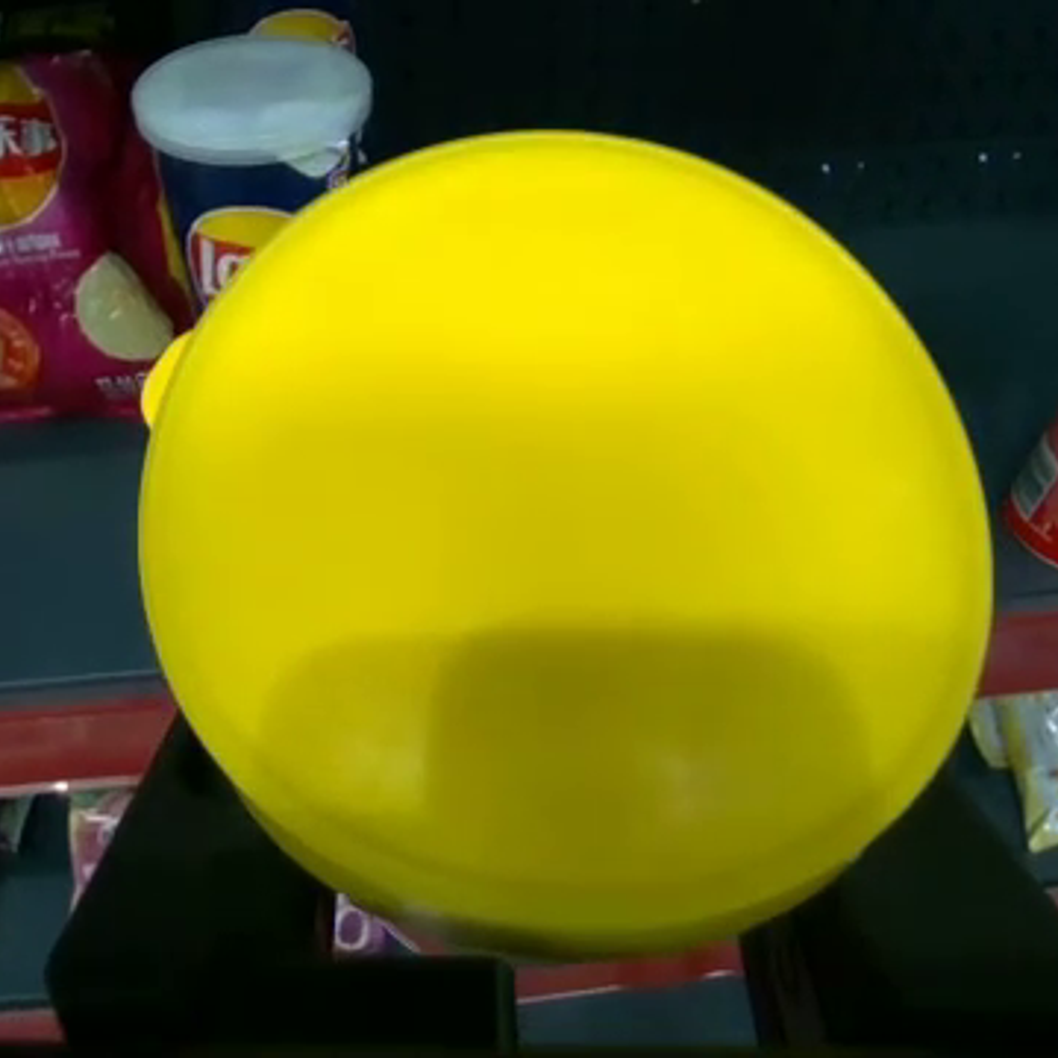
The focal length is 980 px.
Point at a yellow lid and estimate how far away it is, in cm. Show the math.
Pixel: (565, 530)
Endpoints: (276, 836), (854, 259)
Span in the image = √((854 − 276)² + (836 − 259)²) = 817 px
Real span ≈ 6.3 cm
Depth = focal length × real span / span in the image = 980 × 6.3 / 817 = 7.6 cm
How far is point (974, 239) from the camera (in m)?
0.583
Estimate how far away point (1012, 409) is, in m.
0.495
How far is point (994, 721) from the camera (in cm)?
83.2
